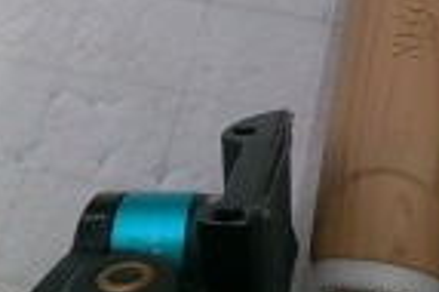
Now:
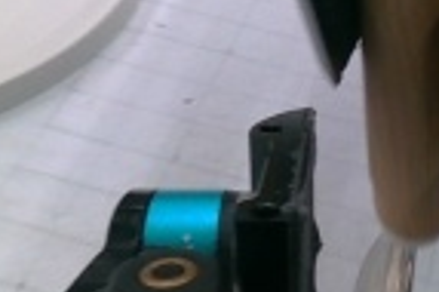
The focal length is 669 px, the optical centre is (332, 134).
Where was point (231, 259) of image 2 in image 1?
on the gripper
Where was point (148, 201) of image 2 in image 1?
on the gripper
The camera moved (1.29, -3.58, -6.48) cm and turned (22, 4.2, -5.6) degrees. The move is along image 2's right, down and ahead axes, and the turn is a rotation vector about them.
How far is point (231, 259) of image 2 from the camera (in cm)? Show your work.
Same point in image 1: it moves with the camera, so can't triangulate
Estimated depth ≈ 7.5 cm
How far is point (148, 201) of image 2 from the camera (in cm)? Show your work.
Same point in image 1: it moves with the camera, so can't triangulate
Estimated depth ≈ 8.1 cm
